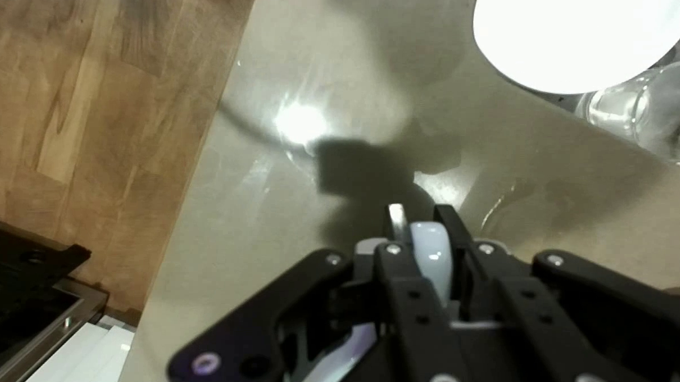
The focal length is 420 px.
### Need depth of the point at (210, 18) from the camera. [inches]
41.8 in

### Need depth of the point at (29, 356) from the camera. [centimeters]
98.7 cm

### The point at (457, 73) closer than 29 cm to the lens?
yes

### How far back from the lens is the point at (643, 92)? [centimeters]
32.9 cm

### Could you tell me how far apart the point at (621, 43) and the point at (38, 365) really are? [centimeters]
129.3 cm

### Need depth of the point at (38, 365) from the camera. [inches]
40.0 in

